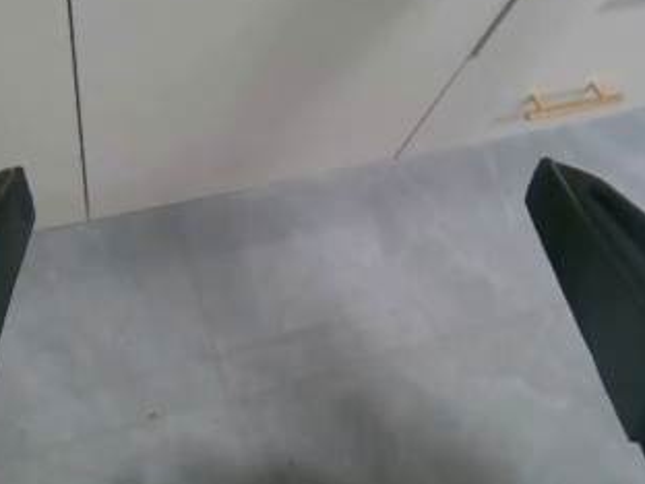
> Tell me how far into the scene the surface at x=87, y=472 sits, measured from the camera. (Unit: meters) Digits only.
0.74
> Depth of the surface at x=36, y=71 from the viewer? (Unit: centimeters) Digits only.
48
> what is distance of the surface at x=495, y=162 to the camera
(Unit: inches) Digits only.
43
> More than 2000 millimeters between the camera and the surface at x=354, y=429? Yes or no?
no
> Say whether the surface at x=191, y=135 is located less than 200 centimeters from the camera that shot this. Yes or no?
yes
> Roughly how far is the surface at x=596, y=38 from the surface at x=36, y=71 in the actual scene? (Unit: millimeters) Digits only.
611
